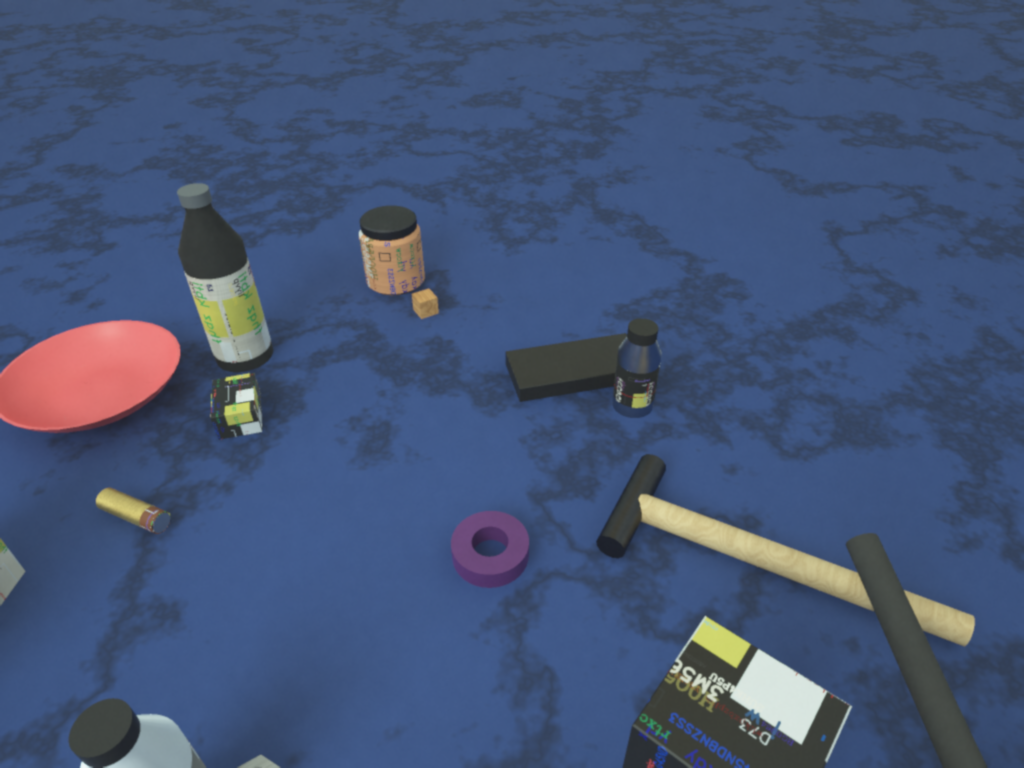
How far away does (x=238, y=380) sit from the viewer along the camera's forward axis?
2.492 ft

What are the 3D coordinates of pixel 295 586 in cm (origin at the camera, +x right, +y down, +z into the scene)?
(-18.3, 17.2, 60.1)

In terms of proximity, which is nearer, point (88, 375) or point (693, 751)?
point (693, 751)

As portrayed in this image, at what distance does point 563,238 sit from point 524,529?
560 millimetres

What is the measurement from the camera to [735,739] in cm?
30.4

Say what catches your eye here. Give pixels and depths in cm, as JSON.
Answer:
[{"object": "cube", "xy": [425, 303], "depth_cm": 89.0}, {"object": "jar", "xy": [391, 250], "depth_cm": 89.3}]

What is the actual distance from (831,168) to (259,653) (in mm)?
1181

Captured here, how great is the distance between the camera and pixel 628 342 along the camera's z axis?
2.343ft

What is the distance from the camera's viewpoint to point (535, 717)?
0.516 metres

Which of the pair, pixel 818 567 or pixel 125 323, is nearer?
pixel 818 567

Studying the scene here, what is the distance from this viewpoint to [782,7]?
213.4 cm

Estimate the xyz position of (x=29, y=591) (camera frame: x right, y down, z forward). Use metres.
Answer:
(-0.407, 0.175, 0.599)

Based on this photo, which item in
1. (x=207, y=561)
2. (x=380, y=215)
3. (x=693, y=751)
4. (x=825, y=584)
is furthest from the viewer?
(x=380, y=215)

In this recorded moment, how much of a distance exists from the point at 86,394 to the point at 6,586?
25.4cm

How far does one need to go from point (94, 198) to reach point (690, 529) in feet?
3.599

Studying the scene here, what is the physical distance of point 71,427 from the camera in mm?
699

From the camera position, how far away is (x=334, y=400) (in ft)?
2.567

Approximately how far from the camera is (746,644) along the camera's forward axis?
1.106 ft
